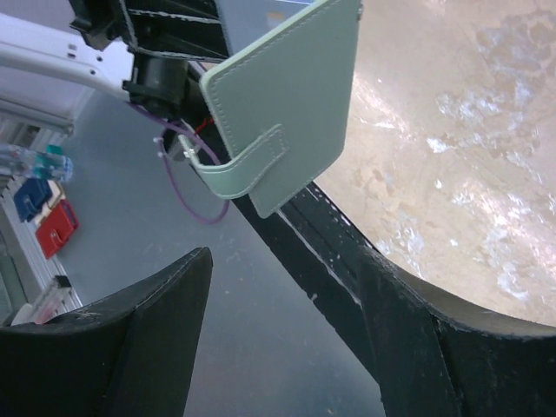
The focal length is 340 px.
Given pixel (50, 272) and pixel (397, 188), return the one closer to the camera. pixel (397, 188)
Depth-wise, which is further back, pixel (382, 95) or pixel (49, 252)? pixel (49, 252)
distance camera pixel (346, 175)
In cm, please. 45.9
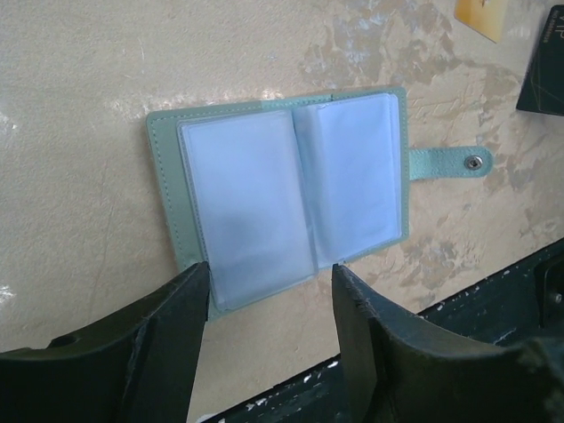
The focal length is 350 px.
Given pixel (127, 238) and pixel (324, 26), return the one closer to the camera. pixel (127, 238)
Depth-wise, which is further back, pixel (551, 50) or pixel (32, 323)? pixel (551, 50)
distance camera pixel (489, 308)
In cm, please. 30.7
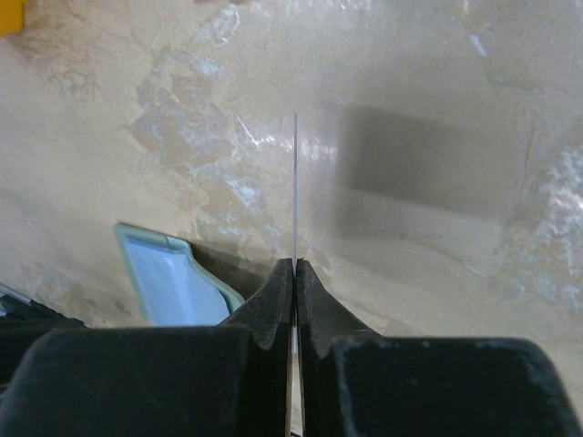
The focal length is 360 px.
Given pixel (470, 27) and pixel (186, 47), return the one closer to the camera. pixel (470, 27)
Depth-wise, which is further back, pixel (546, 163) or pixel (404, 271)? pixel (404, 271)
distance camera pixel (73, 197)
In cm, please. 30.6
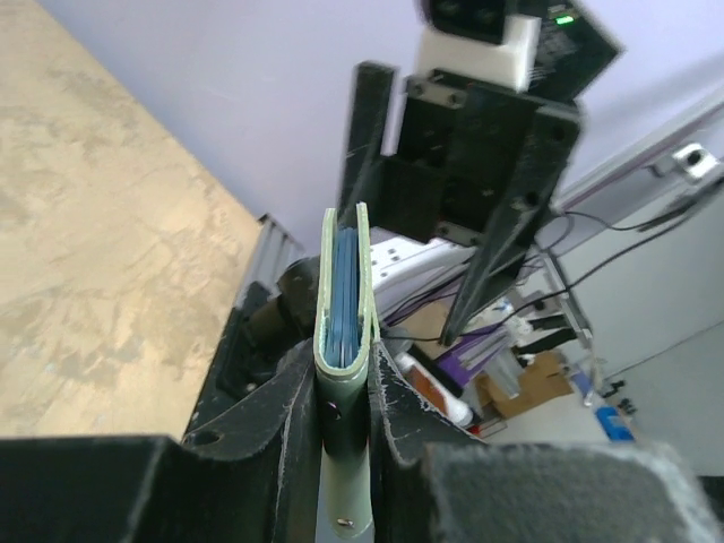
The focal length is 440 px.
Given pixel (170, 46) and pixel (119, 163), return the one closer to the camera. pixel (119, 163)
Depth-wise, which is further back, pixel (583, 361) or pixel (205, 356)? pixel (583, 361)
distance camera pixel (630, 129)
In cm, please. 70.8
